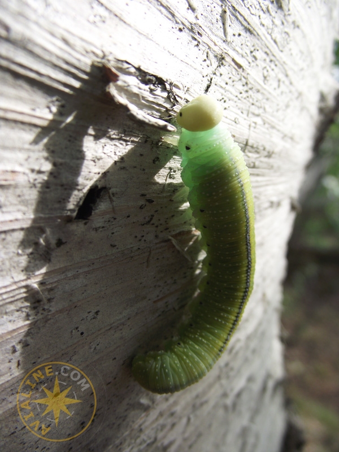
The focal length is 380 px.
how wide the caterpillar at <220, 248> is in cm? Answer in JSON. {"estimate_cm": 0.6}
